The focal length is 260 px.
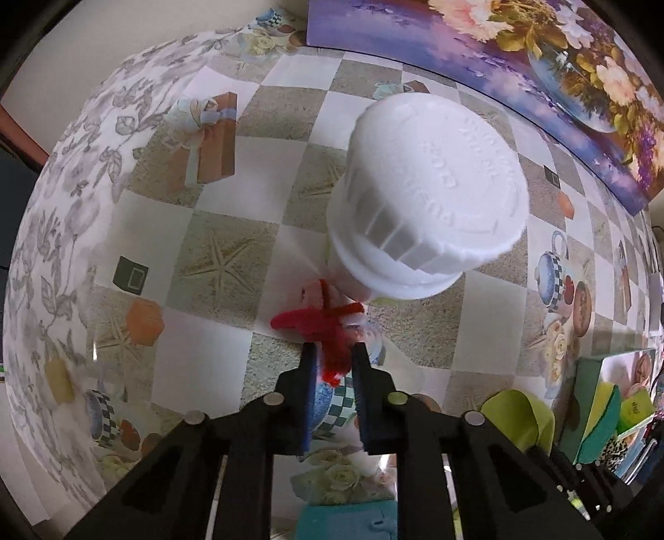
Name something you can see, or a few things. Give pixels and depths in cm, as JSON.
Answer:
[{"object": "ribbed cap", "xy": [427, 199], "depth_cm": 4.8}]

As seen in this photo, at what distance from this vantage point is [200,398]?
0.436ft

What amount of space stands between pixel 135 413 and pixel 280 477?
111 mm

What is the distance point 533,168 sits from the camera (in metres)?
0.171

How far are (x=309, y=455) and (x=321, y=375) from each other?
0.060m

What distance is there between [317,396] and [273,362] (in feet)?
0.106

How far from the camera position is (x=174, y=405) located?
0.130 metres

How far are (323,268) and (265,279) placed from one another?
0.116 ft

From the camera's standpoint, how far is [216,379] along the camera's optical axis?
136 millimetres

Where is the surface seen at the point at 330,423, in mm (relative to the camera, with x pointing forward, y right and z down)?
(137, 0, 82)

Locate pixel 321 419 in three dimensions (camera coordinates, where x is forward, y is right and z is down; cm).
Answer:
(13.7, -0.6, 8.0)

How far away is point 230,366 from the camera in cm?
13.8

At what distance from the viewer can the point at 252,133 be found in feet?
0.530

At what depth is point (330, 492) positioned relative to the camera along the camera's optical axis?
12.9cm

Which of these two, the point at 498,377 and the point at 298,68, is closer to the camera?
the point at 498,377

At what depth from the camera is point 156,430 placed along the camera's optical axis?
124 mm

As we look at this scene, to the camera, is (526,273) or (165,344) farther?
(526,273)

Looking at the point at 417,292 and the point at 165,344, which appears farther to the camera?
the point at 165,344
